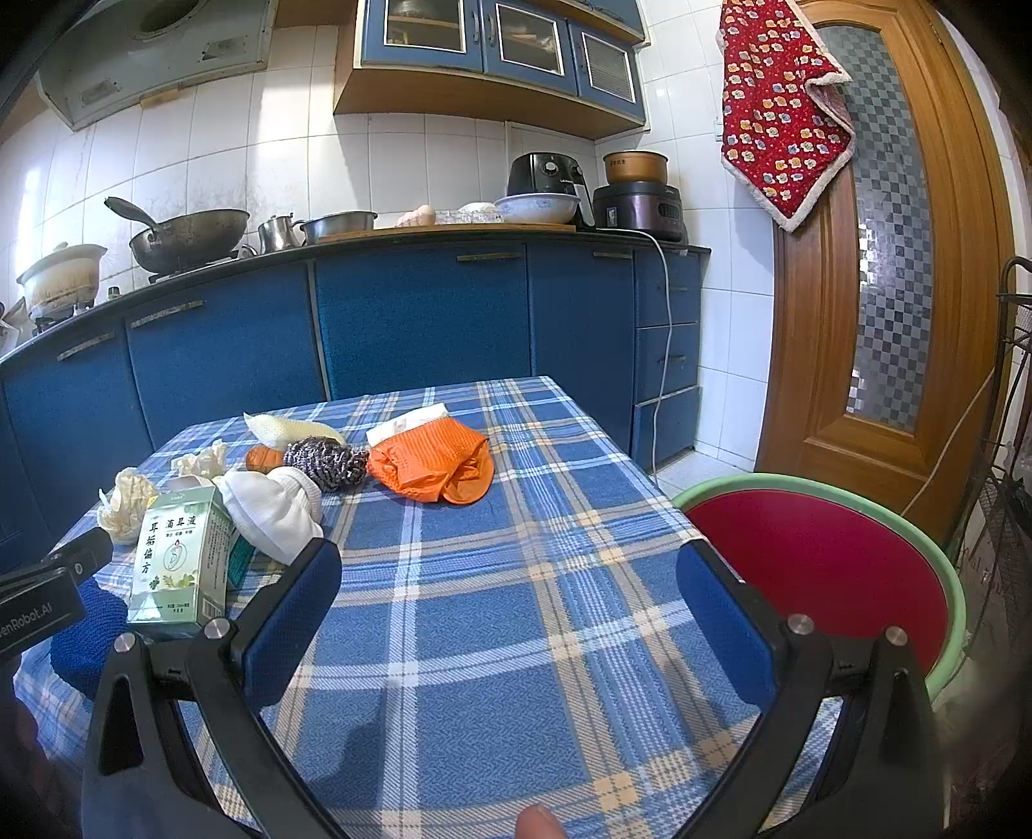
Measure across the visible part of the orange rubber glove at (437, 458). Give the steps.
Real size ≈ 9.2 cm
Endpoints: (368, 456), (492, 461)
Size in pixels = sqrt((492 - 368)^2 + (461 - 456)^2) = 124 px
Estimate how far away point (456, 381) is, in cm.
83.2
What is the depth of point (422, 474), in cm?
25.2
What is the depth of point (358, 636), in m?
0.150
